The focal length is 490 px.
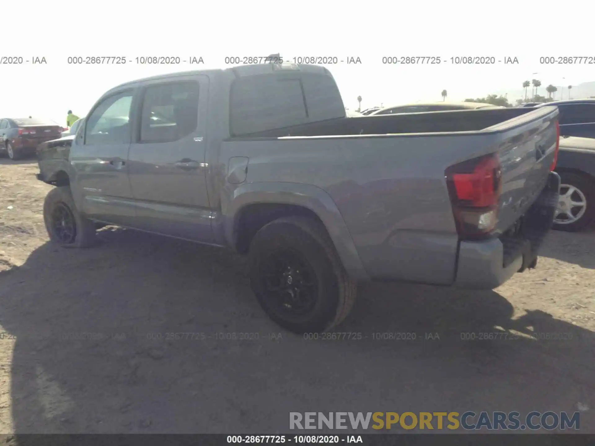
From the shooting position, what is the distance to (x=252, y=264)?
362cm

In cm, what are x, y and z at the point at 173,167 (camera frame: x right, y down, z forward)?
(-103, -46, 404)

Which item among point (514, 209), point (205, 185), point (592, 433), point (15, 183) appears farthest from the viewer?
point (15, 183)

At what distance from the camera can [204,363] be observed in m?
3.26

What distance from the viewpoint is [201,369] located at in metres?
3.19

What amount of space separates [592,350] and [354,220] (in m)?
1.82

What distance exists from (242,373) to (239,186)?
1.29 m

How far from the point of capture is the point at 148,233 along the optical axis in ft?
19.4

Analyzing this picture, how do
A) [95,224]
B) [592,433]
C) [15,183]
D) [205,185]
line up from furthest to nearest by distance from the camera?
[15,183] → [95,224] → [205,185] → [592,433]

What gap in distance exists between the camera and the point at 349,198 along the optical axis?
9.75 ft

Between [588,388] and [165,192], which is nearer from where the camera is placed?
[588,388]

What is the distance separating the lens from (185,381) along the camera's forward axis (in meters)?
3.06

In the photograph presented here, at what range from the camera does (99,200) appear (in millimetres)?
5035

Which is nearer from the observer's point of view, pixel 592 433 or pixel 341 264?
pixel 592 433

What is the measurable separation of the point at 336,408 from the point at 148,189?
260 cm

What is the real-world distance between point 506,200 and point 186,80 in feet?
8.74

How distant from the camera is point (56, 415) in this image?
9.03ft

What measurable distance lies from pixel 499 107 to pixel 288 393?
3.00 m

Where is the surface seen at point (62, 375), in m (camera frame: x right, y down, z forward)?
(-1.53, 0.99, 3.17)

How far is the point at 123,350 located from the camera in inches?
136

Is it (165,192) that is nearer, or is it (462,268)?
(462,268)

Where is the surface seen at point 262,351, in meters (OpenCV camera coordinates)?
(-0.24, 0.89, 3.38)

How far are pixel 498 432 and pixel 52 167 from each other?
5.35m
